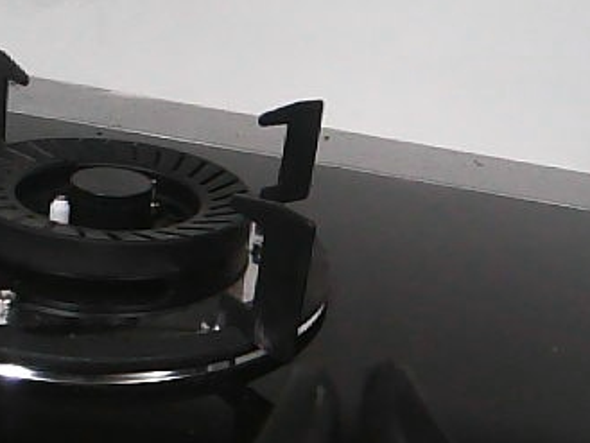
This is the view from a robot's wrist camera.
Operator: How far back is the spot at pixel [391, 60] relative to the spot at pixel [253, 339], as seen by the camera?
Robot: roughly 28.7 cm
Operator: How far back is the spot at pixel [237, 69] relative to the spot at pixel [126, 262], as seen by the camera?
Robot: roughly 29.0 cm
Operator: How far back is the spot at pixel [242, 9] relative to the spot at pixel [199, 167], as seen by the camera?
Robot: roughly 19.9 cm
Operator: What's the depth of the spot at pixel [486, 56] in this frame?
Robot: roughly 56.7 cm
Operator: How far do you reckon the spot at pixel [242, 9] is from the spot at pixel [199, 167]?
Robot: roughly 22.9 cm
